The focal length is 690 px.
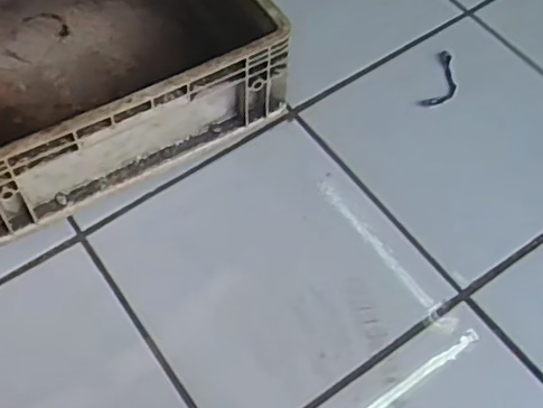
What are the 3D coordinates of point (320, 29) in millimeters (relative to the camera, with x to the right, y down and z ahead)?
(71, -250, 995)

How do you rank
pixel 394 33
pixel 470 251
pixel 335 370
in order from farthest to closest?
pixel 394 33 → pixel 470 251 → pixel 335 370

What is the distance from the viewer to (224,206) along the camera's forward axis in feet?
2.632

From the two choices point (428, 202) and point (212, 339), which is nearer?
point (212, 339)

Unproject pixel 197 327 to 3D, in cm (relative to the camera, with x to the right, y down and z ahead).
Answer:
(-8.0, 13.4, 74.1)

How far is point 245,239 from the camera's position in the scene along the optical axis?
776mm

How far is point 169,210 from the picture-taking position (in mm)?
823

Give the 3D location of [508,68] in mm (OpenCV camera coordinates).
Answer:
(301, -171, 891)

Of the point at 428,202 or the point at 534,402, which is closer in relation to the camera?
the point at 534,402

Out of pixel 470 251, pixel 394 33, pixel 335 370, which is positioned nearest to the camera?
pixel 335 370

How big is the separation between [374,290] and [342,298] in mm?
36

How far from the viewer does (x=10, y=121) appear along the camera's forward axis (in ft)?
2.821

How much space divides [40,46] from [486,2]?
0.622 meters

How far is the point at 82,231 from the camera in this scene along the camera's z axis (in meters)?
0.786

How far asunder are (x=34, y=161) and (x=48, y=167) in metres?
0.039

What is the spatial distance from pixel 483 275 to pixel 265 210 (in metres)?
0.251

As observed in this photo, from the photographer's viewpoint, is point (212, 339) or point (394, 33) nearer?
point (212, 339)

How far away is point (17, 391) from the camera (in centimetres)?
68.5

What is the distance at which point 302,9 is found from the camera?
3.290 feet

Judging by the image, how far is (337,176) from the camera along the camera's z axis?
0.829 meters

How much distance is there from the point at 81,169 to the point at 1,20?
0.326 metres

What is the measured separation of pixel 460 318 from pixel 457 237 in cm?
11.9

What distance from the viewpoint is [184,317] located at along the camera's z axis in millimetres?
751
